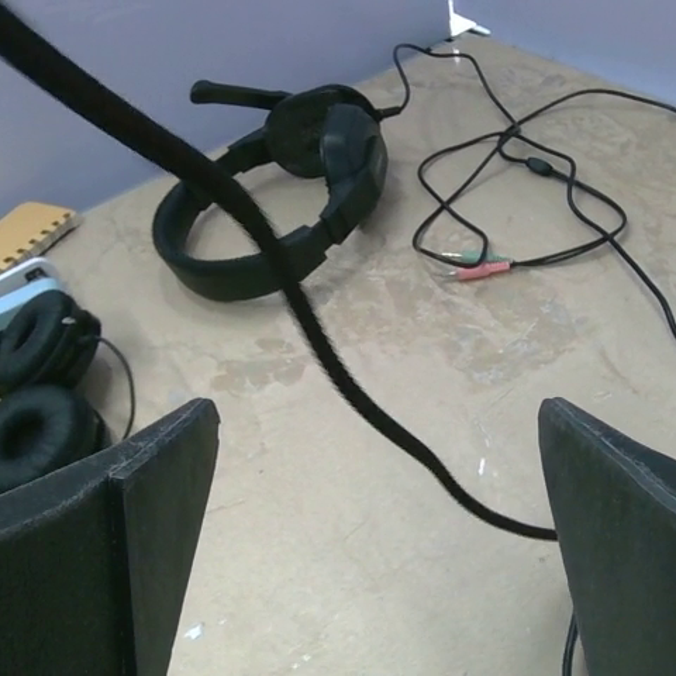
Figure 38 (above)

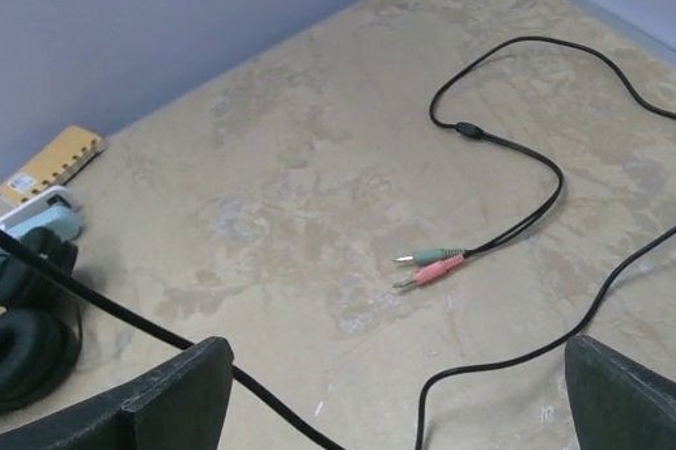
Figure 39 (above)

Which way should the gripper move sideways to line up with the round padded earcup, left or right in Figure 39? left
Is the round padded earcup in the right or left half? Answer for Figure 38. left
